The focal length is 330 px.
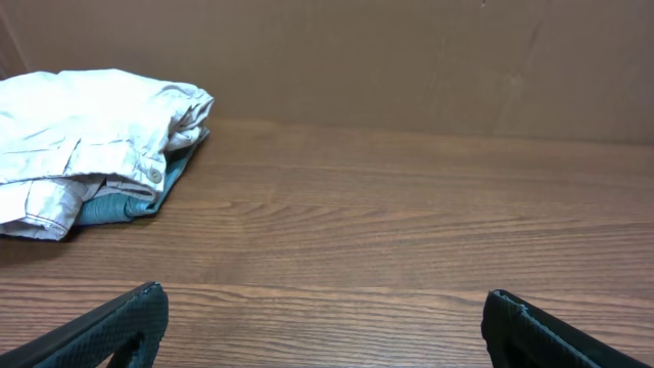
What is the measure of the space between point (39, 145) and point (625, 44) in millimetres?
820

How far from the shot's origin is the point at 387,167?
494 millimetres

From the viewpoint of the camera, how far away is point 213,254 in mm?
321

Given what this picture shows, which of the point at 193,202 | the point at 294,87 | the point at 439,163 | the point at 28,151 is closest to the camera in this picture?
the point at 28,151

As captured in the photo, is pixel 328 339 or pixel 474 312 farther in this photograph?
pixel 474 312

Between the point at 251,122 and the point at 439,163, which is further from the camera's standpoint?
the point at 251,122

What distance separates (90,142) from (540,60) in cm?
65.1

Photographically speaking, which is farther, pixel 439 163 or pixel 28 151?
pixel 439 163

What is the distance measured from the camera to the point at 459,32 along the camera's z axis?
51.9cm

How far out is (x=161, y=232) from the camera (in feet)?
1.115

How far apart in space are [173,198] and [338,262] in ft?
0.692

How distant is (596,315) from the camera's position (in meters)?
0.297

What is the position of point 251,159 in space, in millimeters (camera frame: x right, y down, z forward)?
(-110, -36, 479)

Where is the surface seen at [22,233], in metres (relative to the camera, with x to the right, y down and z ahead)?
(-0.263, 0.042, 0.283)

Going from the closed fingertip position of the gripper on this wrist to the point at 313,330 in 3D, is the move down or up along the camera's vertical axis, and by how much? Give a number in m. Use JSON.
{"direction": "down", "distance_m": 0.082}

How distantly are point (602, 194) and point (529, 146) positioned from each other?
0.504 ft

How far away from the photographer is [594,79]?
57.3 cm

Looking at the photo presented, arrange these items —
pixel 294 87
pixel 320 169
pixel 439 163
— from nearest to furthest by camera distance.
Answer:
pixel 320 169
pixel 439 163
pixel 294 87

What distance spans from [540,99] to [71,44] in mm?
790

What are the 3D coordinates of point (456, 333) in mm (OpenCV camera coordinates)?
(105, 122, 270)

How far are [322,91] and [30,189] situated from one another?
1.360ft

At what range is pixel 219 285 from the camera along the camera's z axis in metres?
0.291

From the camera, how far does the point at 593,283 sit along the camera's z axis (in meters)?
0.330

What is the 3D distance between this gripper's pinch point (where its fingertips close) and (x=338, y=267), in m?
0.230

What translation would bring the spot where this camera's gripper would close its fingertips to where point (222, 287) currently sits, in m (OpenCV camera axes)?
(-0.091, 0.056, 0.194)

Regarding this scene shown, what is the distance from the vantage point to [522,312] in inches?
3.06

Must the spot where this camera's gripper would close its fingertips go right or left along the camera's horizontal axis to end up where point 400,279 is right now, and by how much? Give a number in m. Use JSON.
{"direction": "right", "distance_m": 0.069}
